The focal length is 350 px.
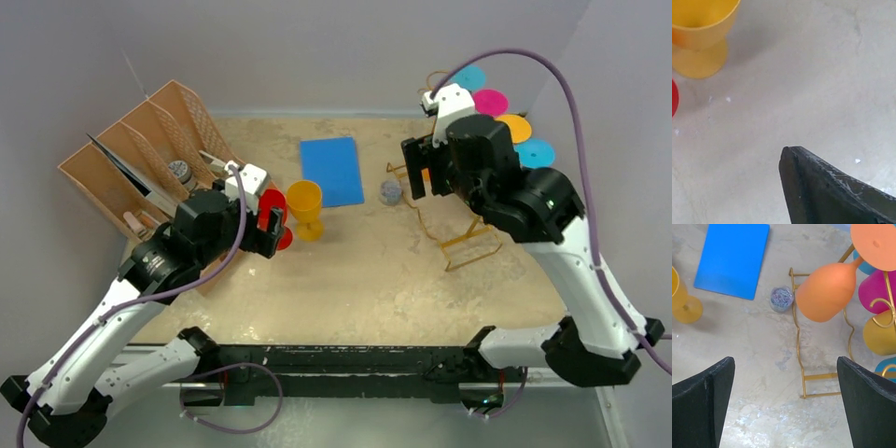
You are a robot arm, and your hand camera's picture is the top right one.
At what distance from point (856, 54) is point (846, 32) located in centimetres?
3.1

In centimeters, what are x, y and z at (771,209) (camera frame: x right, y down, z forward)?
(-1.5, 10.8, 40.3)

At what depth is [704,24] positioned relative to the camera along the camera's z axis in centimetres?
35.0

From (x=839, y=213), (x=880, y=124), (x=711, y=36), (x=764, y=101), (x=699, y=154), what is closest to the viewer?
(x=839, y=213)

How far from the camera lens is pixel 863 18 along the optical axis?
18.54 inches

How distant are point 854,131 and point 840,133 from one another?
1.8 cm

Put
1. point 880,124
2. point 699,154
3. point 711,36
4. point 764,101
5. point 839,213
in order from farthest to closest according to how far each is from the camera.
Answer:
point 880,124, point 764,101, point 699,154, point 711,36, point 839,213

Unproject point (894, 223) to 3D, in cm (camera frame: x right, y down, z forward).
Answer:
(2.2, 2.3, 8.0)

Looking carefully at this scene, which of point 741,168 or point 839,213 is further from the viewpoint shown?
point 741,168

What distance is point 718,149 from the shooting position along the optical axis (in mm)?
400

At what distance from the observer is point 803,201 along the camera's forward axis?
13.4 centimetres

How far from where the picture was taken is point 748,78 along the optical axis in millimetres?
423

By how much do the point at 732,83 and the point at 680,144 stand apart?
0.095 metres

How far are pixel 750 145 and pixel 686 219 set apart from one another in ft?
0.358

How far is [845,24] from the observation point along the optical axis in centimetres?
46.4

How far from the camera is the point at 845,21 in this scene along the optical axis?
1.525ft

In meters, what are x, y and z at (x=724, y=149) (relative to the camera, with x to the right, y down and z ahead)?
(-0.069, 0.043, 0.402)

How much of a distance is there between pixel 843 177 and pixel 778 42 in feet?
1.120

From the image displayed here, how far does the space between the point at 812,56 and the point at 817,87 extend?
0.040 meters

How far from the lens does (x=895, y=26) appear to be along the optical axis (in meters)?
0.479

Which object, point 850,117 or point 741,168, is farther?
point 850,117

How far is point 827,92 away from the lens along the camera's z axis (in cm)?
44.3

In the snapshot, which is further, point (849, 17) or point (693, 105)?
point (849, 17)
